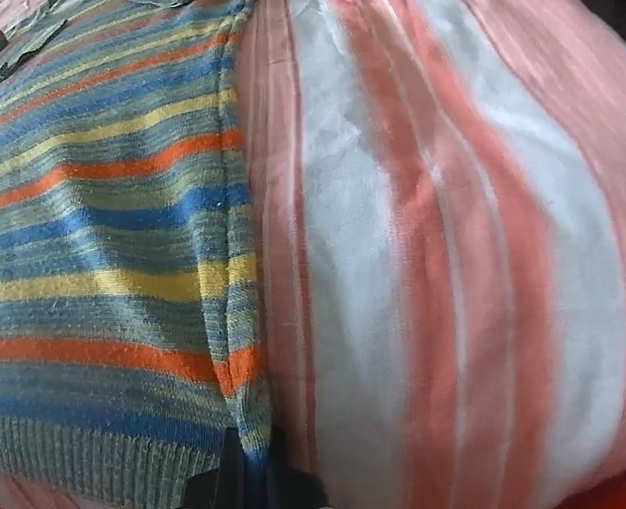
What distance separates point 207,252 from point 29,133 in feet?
0.49

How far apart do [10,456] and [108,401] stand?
0.06 m

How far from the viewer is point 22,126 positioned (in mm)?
184

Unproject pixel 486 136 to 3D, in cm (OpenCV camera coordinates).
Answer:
(6.9, -4.9, 14.4)

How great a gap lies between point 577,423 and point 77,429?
6.58 inches

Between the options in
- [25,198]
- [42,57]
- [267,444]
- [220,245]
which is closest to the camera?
[267,444]

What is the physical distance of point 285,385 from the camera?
0.360 ft

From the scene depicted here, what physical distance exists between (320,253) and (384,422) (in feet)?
0.18

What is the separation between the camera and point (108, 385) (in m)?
0.11

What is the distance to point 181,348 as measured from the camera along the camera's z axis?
0.370 ft

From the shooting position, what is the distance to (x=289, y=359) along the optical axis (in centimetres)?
11.2

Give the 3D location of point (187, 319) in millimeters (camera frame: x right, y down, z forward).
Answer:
(-39, 20, 118)

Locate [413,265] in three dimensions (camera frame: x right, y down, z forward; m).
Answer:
(0.030, 0.003, 0.119)

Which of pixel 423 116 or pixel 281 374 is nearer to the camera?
pixel 281 374

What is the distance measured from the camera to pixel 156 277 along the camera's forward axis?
0.12m

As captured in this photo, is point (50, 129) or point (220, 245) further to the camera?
point (50, 129)

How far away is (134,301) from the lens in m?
0.12

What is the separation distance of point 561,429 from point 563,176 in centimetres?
8.9

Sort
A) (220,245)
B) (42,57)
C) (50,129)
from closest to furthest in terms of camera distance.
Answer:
(220,245), (50,129), (42,57)

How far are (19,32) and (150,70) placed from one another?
0.35m

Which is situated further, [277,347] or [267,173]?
[267,173]

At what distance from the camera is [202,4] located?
0.23m

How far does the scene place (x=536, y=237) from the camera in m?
0.12
